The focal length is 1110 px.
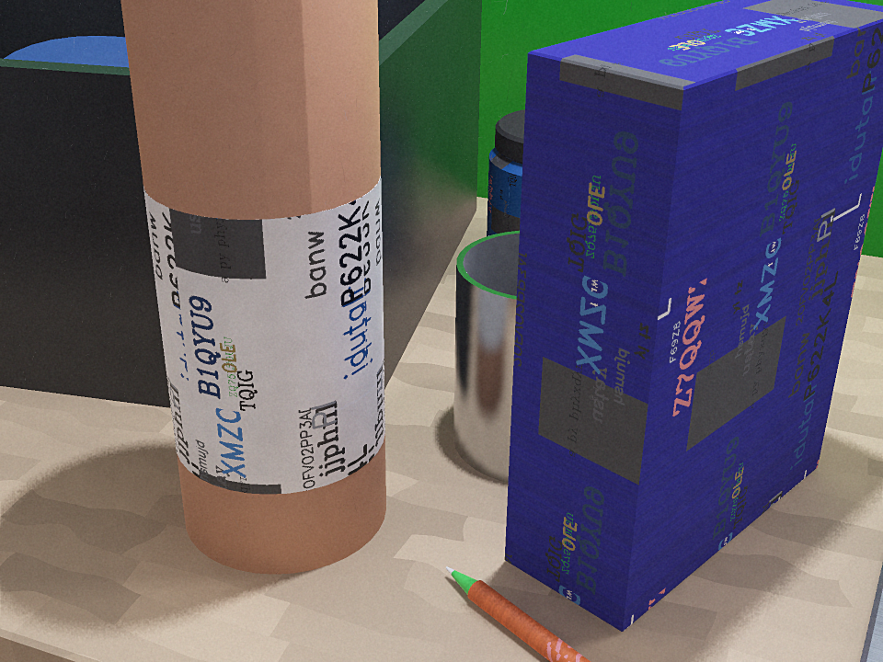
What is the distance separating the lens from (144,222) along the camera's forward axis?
51.6 cm

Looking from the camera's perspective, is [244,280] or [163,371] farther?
[163,371]

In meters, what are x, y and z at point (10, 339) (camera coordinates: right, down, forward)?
(-0.219, 0.004, 0.565)

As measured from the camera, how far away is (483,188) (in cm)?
106.2

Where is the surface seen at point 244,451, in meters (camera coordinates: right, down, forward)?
(-0.075, 0.046, 0.425)

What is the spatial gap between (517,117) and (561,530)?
308mm

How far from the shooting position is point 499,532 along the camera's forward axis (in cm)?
47.7

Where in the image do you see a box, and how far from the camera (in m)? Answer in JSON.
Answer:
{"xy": [682, 283], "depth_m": 0.365}

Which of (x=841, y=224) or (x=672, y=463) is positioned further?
(x=841, y=224)

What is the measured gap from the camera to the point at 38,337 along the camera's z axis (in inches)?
22.07

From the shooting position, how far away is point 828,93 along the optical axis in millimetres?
395

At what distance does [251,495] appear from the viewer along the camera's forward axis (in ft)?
1.424

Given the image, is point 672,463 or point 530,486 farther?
point 530,486

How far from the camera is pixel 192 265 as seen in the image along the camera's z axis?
39.3 centimetres

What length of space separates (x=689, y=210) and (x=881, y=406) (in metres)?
0.275

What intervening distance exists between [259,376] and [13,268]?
203 mm

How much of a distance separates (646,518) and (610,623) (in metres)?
0.050

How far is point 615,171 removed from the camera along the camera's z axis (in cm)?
35.2
